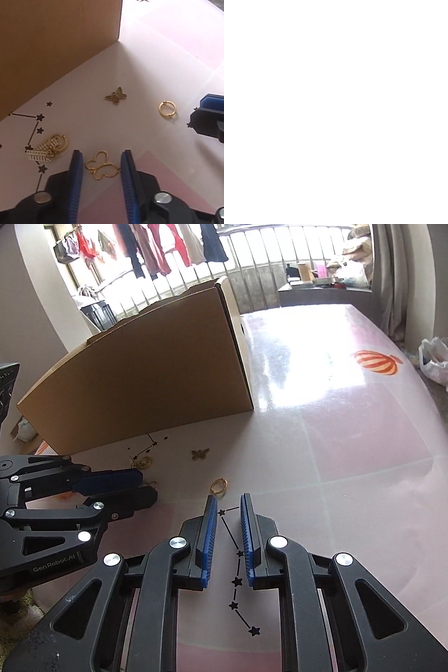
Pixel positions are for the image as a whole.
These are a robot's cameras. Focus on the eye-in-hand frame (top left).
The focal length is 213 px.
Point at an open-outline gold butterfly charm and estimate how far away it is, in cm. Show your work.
Position in the image: (101, 166)
Opposite edges: (93, 156), (110, 177)
Size in the image = √((110 - 93)² + (177 - 156)²) = 27 px
Physical size ≈ 1.8 cm
Distance = focal length · physical size / size in the image = 213 · 1.8 / 27 = 14.2 cm
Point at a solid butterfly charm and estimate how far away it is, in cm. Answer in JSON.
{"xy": [116, 96], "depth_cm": 16.2}
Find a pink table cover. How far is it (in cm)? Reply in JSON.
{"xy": [185, 54], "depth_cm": 18.9}
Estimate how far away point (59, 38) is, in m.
0.137
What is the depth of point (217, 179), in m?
0.126
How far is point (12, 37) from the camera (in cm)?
10.7
